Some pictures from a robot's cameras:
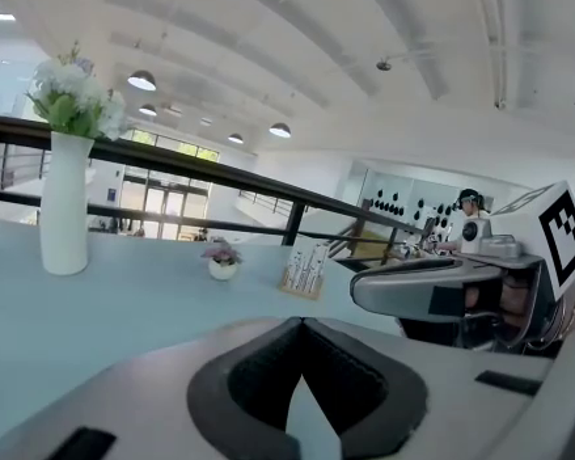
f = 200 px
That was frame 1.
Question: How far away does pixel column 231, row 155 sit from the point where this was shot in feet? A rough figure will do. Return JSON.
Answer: {"answer_ft": 23}

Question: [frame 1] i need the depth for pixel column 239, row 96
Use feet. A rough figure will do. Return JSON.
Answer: {"answer_ft": 16}

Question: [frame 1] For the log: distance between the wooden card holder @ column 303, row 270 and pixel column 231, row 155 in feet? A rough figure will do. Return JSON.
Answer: {"answer_ft": 24}

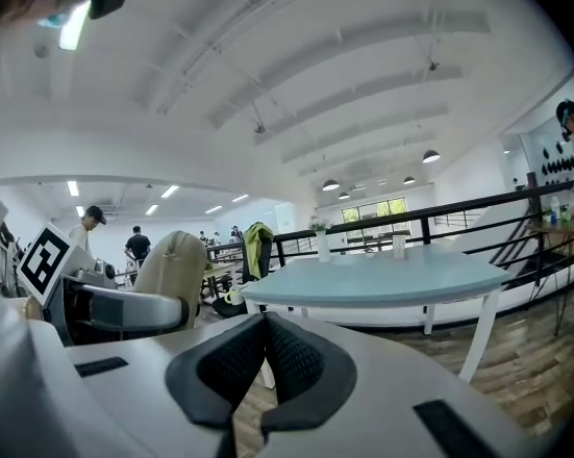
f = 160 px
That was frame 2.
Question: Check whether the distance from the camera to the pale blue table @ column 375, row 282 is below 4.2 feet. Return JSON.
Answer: {"answer": true}

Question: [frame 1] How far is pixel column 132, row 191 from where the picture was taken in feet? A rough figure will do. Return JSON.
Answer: {"answer_ft": 16}

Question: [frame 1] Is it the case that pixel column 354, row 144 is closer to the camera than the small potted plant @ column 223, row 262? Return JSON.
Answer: {"answer": false}

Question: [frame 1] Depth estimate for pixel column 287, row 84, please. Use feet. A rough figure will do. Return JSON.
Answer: {"answer_ft": 13}

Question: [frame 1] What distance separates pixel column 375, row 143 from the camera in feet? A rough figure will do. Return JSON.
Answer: {"answer_ft": 12}

